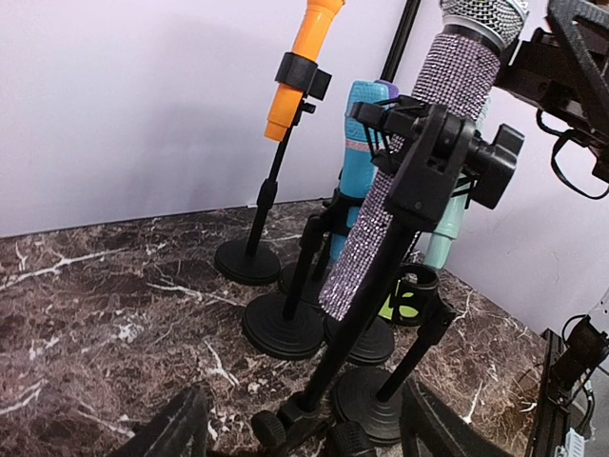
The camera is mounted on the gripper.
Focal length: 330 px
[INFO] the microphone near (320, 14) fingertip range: 39.6cm
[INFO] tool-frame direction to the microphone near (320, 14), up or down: up
